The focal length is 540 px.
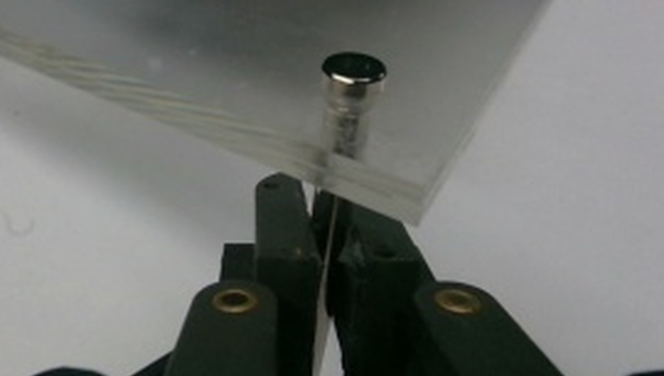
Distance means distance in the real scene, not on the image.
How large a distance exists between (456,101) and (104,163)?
116 millimetres

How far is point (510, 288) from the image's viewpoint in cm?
15.1

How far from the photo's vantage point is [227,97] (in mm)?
153

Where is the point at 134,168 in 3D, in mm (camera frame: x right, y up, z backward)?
(-68, 7, -177)

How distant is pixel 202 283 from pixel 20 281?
0.056 metres

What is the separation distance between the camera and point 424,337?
68 mm

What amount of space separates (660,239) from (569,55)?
7.9 centimetres

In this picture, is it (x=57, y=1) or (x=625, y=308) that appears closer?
(x=625, y=308)

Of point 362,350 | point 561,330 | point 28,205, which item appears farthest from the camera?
point 28,205

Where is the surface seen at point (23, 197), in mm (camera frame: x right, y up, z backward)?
(-104, -3, -169)

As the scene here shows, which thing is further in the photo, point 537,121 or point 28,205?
point 537,121

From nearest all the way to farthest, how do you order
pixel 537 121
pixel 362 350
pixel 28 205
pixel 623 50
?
pixel 362 350
pixel 28 205
pixel 537 121
pixel 623 50

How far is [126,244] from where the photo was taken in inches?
6.24

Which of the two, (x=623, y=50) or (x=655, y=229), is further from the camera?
(x=623, y=50)

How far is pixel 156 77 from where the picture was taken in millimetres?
159

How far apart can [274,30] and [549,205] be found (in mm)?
100

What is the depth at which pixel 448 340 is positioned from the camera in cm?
6.5

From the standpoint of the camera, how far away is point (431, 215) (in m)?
0.166

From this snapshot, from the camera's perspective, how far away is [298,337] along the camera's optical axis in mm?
74

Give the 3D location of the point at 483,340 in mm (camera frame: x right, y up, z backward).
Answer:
(17, -18, -65)

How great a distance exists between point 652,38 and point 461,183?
10.4 cm

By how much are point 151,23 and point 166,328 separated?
0.331 ft

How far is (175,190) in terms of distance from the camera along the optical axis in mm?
171
